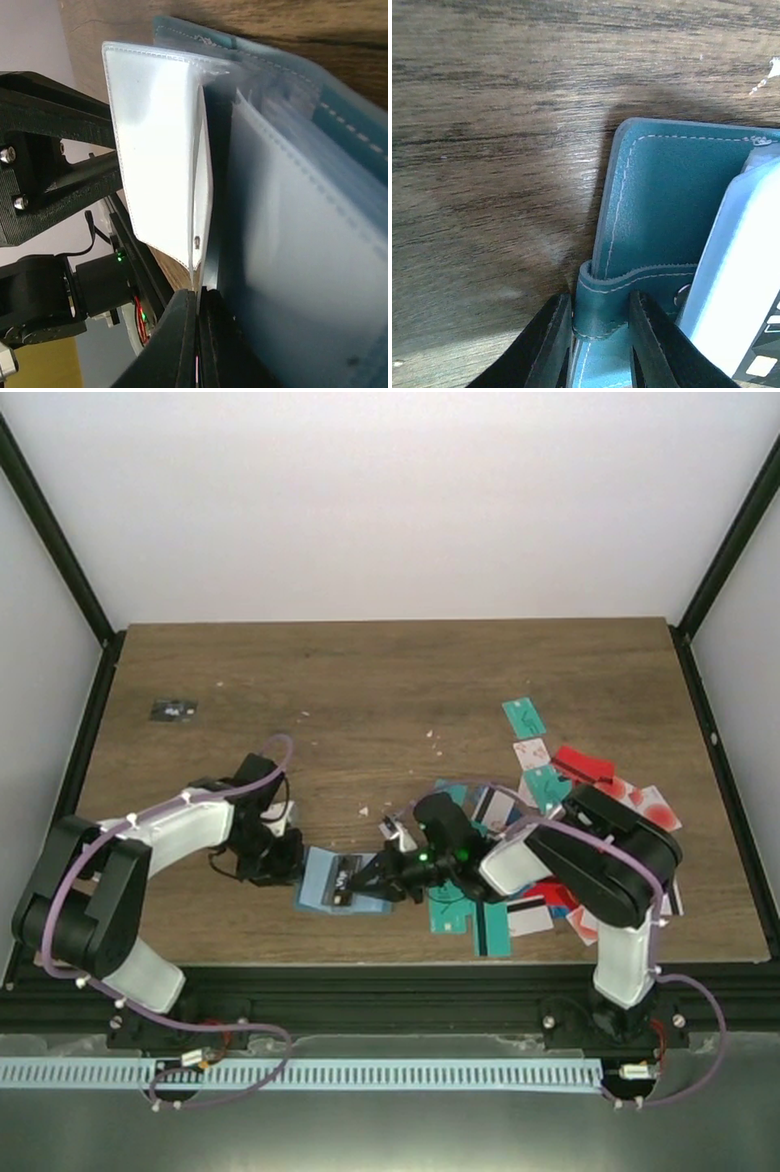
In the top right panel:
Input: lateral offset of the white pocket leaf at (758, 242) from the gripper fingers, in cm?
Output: Close to 4.0 centimeters to the right.
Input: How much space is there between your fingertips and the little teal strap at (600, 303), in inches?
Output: 0.4 inches.
